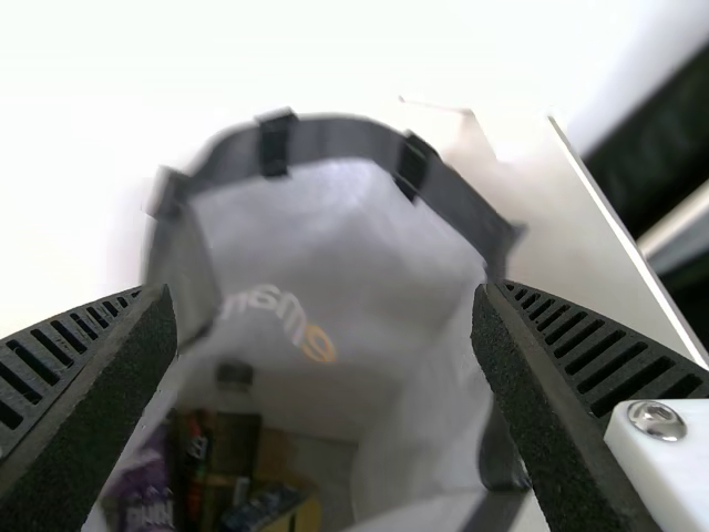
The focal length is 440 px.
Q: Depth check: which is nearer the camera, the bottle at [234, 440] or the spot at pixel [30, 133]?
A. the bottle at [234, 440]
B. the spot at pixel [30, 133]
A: B
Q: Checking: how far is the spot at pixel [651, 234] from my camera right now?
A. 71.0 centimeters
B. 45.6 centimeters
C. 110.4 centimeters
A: A
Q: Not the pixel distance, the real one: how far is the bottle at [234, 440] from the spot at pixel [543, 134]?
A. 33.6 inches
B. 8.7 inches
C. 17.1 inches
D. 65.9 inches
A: C
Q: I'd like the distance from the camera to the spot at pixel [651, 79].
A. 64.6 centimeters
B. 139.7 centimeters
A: A
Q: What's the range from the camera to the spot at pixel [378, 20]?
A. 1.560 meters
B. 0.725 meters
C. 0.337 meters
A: C
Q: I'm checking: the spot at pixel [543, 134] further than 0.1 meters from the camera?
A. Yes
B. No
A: A
